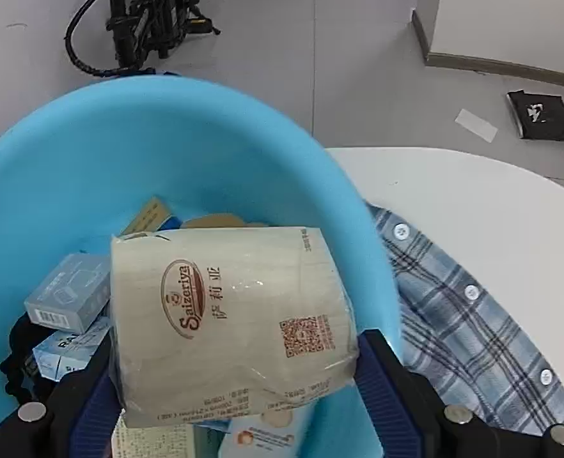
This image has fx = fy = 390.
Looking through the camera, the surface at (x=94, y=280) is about 24 centimeters away.
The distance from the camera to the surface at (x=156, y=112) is 21 centimeters.
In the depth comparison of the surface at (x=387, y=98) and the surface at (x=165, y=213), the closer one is the surface at (x=165, y=213).
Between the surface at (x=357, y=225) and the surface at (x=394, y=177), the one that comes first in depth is the surface at (x=357, y=225).
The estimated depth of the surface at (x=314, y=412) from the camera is 18 centimeters.
